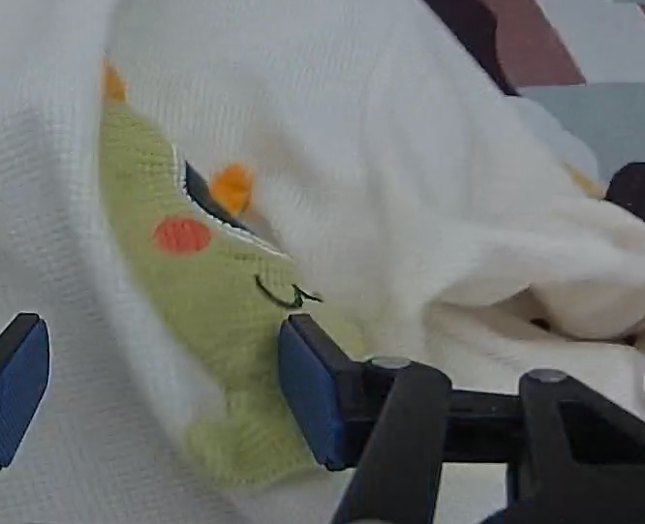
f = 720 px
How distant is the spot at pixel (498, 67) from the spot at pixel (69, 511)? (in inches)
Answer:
11.9
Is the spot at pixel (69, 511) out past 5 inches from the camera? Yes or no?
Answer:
yes
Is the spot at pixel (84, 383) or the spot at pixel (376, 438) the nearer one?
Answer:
spot at pixel (376, 438)
